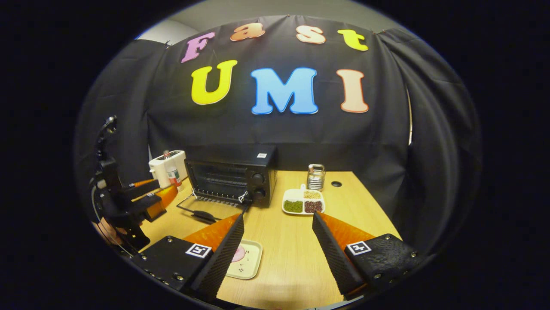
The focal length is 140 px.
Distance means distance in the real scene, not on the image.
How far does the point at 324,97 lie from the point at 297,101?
140 mm

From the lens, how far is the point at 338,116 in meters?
0.607

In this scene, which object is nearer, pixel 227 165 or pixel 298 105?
pixel 227 165

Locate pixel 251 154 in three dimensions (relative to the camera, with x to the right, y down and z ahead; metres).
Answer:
(-0.093, -0.013, 0.508)

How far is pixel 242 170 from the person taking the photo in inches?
16.89

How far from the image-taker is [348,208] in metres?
0.418

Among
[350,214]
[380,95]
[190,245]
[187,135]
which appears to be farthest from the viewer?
[187,135]

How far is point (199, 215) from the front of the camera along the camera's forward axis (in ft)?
1.151

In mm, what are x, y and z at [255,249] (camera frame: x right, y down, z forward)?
(-53, 265, 277)

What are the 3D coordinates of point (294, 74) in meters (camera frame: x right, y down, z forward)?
(0.090, -0.470, 0.567)

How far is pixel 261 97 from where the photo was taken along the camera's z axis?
62.6cm

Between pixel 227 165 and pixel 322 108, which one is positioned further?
pixel 322 108

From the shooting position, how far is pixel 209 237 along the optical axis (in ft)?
0.279

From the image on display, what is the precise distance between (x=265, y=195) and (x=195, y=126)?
65.2cm

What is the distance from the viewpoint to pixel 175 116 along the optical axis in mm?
719

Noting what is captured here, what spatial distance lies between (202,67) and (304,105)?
0.701m

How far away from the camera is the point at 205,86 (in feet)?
2.080

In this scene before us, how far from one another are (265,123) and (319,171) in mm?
370

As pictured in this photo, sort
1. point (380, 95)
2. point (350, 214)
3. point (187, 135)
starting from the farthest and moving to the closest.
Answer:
point (187, 135) → point (380, 95) → point (350, 214)

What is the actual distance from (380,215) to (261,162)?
478mm

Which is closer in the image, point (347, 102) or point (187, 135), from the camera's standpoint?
point (347, 102)

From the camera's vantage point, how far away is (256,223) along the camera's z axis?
0.386 meters

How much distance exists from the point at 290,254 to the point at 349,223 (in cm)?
21.7
